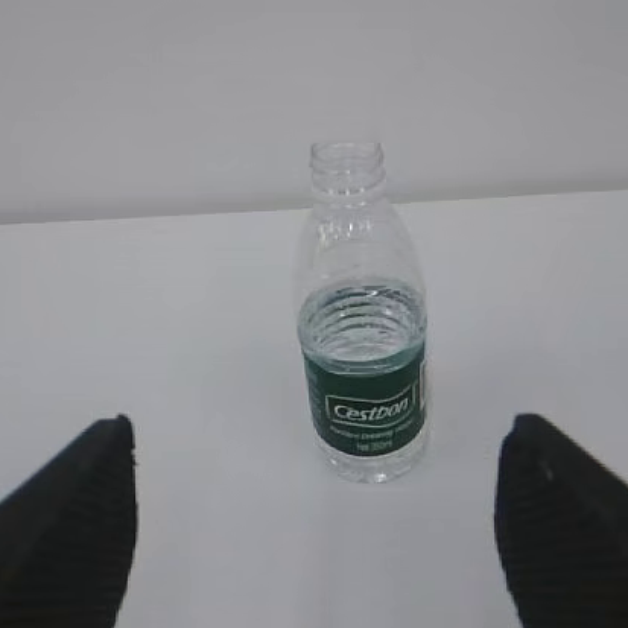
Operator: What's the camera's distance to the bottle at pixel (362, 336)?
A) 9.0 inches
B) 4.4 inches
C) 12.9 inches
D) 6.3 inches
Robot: C) 12.9 inches
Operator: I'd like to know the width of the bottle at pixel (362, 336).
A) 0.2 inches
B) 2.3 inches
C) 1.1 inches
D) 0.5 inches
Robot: B) 2.3 inches
